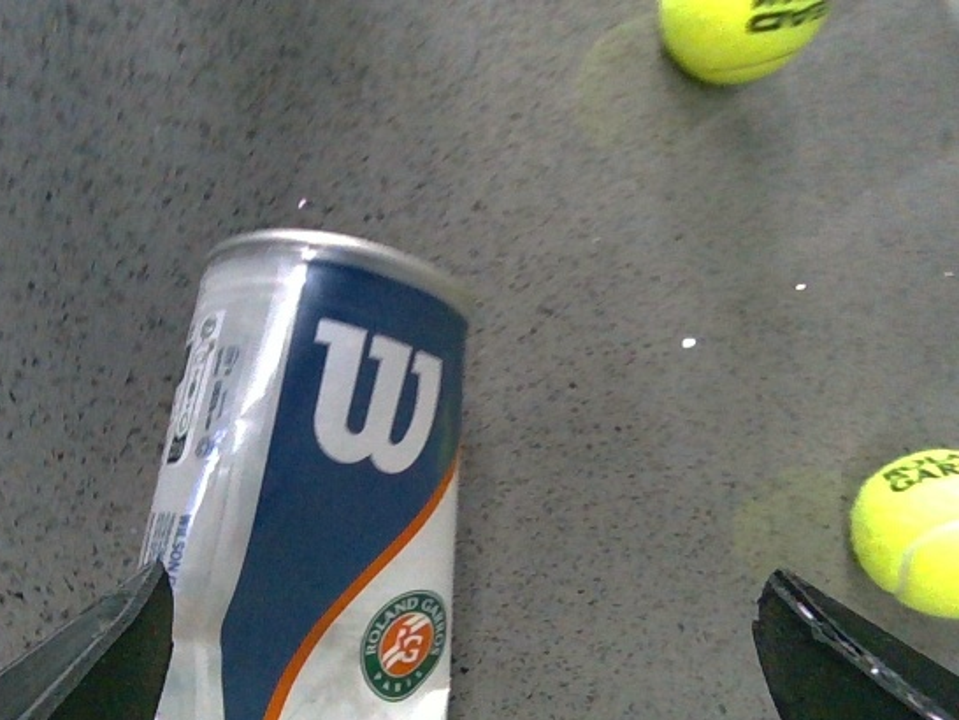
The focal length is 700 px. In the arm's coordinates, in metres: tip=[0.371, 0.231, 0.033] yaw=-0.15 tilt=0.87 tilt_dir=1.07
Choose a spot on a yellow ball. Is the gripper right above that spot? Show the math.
Yellow ball: at (726, 43)
Spot straight below the gripper: (322, 600)
Gap right in the picture ≈ 0.159 m
Gap up in the picture ≈ 0.221 m
Picture right, in the arm's axes = (cos(yaw), sin(yaw)) = (cos(-0.15), sin(-0.15)) = (0.989, -0.149)
Picture up, in the arm's axes = (-sin(yaw), cos(yaw)) = (0.149, 0.989)
Move = gap right × picture right + gap up × picture up = 0.159 × (0.989, -0.149) + 0.221 × (0.149, 0.989) = (0.190, 0.195) m
Target = tip + move = (0.371, 0.231) + (0.190, 0.195) = (0.561, 0.426) m
Length of the move = √(0.190² + 0.195²) = 0.272 m
Lined up (within 0.02 m)? 0.272 ≥ 0.02, so no
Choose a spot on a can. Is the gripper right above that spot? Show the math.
Can: at (301, 527)
Spot straight below the gripper: (322, 600)
Gap right in the picture ≈ -0.007 m
Gap up in the picture ≈ 0.015 m
Picture right, in the arm's axes = (cos(yaw), sin(yaw)) = (cos(-0.15), sin(-0.15)) = (0.989, -0.149)
Picture up, in the arm's axes = (-sin(yaw), cos(yaw)) = (0.149, 0.989)
Move = gap right × picture right + gap up × picture up = -0.007 × (0.989, -0.149) + 0.015 × (0.149, 0.989) = (-0.005, 0.016) m
Target = tip + move = (0.371, 0.231) + (-0.005, 0.016) = (0.366, 0.247) m
Length of the move = √((-0.005)² + 0.016²) = 0.017 m
Lined up (within 0.02 m)? 0.017 < 0.02, so yes
